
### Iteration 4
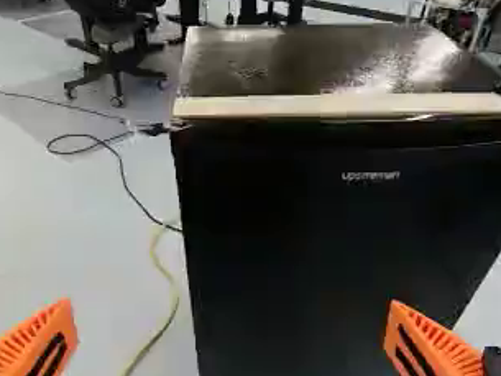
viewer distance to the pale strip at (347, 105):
19.2 inches

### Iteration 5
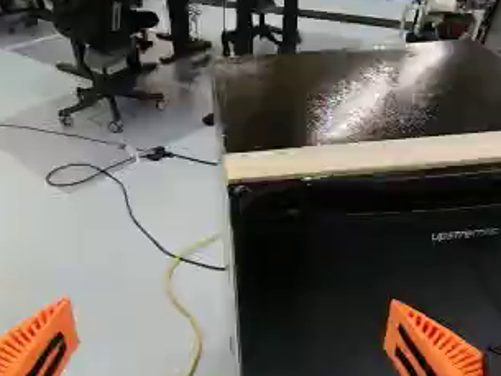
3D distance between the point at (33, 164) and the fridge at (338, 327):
78.9 inches
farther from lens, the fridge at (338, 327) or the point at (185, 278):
The point at (185, 278)
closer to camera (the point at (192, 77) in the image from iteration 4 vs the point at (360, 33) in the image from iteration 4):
The point at (192, 77) in the image from iteration 4
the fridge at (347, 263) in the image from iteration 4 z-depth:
22.3 inches

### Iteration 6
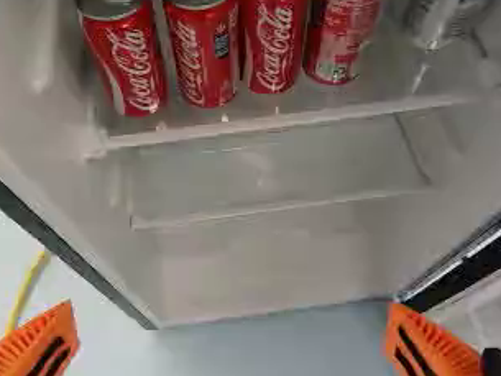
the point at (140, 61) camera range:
12.6 inches
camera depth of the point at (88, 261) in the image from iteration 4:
52.1 inches
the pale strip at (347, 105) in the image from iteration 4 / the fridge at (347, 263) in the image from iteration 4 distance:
8.8 inches
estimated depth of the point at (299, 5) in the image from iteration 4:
107.9 inches
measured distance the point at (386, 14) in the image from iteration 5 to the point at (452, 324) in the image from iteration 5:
174.3 inches
